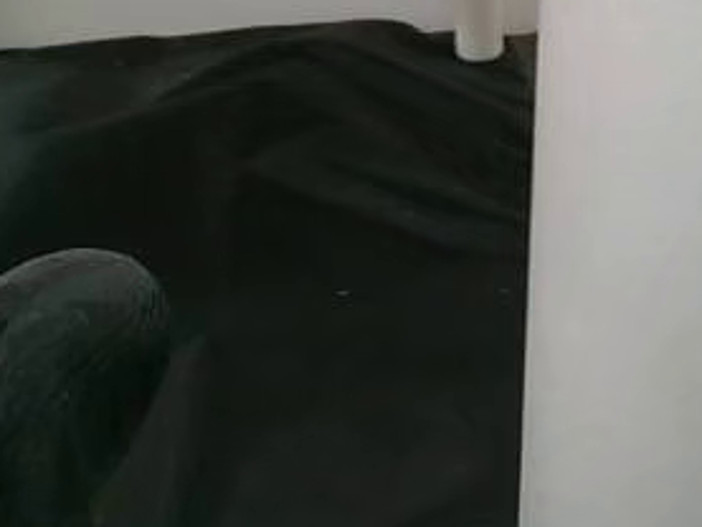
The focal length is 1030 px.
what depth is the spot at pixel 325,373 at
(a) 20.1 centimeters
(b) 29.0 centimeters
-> b
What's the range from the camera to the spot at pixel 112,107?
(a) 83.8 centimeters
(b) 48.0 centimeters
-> b
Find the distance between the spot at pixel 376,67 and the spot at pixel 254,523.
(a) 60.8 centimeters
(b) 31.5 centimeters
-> b
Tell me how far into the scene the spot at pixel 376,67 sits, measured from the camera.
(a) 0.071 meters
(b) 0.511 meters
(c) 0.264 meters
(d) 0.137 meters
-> b
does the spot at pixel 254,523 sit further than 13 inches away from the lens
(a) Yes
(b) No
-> b
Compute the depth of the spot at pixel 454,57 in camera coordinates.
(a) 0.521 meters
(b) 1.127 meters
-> a
